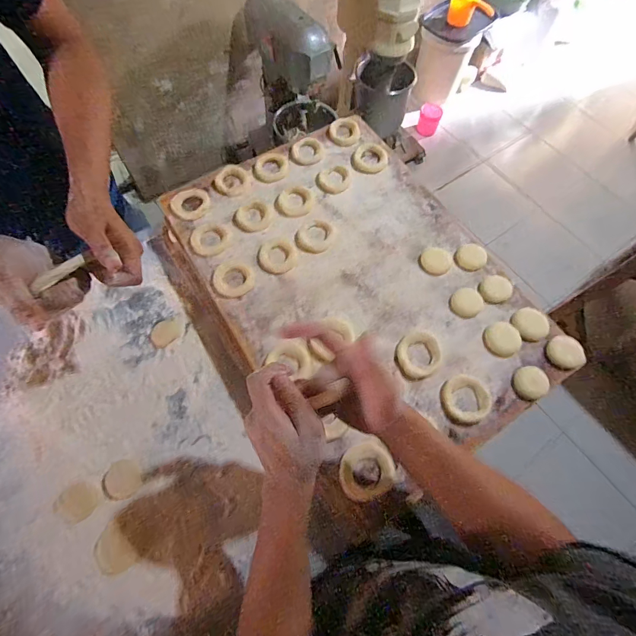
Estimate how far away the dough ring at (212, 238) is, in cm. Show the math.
Opposite edges: (189, 240), (229, 240)
True size ~ 6.8 cm
Apparent size = 229 - 189 = 40 px
Focal length ~ 370 px
Distance = focal length * true size / apparent size = 370 * 6.8 / 40 = 62.9 cm
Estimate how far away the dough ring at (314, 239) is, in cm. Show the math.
Opposite edges: (294, 236), (333, 236)
True size ~ 6.6 cm
Apparent size = 333 - 294 = 39 px
Distance = focal length * true size / apparent size = 370 * 6.6 / 39 = 62.6 cm
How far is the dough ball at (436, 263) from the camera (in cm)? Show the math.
Opposite edges: (418, 261), (453, 261)
True size ~ 5.8 cm
Apparent size = 453 - 418 = 35 px
Distance = focal length * true size / apparent size = 370 * 5.8 / 35 = 61.3 cm
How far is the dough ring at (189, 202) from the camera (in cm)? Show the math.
Opposite edges: (169, 204), (210, 204)
True size ~ 7.2 cm
Apparent size = 210 - 169 = 41 px
Distance = focal length * true size / apparent size = 370 * 7.2 / 41 = 65.0 cm
